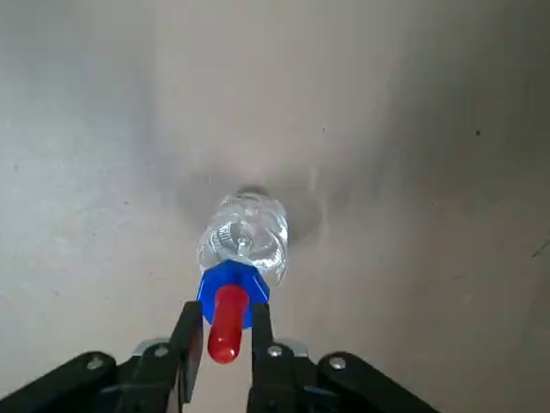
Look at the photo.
| gripper move toward the red dropper at (224,334) (centimeters; positive means right and down and forward) | (-0.1, 0.1, -1.0) |
